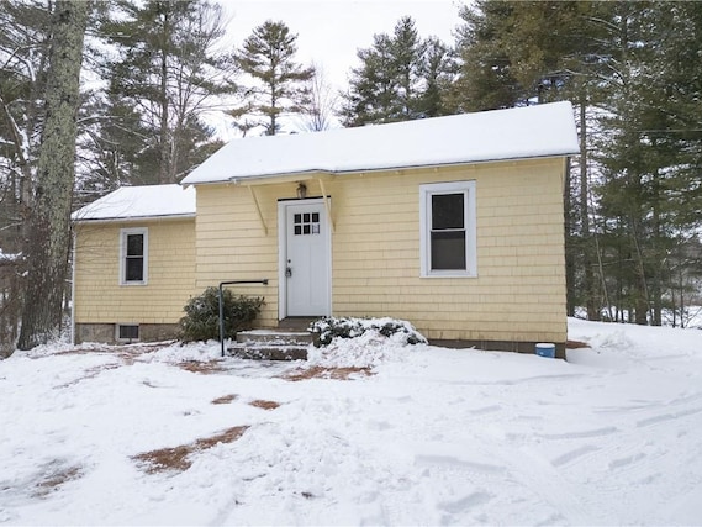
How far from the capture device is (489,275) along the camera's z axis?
22.1 ft

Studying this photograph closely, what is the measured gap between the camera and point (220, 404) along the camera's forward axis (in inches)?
164

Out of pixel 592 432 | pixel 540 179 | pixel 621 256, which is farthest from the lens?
pixel 621 256

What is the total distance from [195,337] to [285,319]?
151 cm

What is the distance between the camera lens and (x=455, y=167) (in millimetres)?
6877

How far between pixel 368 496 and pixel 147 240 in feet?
32.2

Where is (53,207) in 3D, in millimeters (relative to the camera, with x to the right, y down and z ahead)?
(-5030, -939, 7637)

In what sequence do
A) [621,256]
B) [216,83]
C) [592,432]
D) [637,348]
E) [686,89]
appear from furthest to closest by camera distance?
[216,83] > [621,256] > [686,89] > [637,348] > [592,432]

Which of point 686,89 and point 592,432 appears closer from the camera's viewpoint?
point 592,432

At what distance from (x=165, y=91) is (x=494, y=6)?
11998mm

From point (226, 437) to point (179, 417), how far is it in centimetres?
70

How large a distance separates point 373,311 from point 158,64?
574 inches

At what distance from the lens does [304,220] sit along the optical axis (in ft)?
26.0

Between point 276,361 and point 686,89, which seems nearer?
point 276,361

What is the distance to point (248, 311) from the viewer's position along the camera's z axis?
7.65 meters

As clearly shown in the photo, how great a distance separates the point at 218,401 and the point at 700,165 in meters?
14.1

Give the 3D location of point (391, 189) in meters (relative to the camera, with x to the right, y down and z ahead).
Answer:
(0.65, -1.18, 7.23)

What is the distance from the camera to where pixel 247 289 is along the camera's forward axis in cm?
796

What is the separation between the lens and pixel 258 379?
208 inches

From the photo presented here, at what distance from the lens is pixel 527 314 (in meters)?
6.57

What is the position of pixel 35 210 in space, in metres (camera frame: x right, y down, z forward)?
(-5.30, -0.89, 7.58)

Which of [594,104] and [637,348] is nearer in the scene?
[637,348]

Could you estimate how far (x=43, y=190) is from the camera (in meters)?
7.57
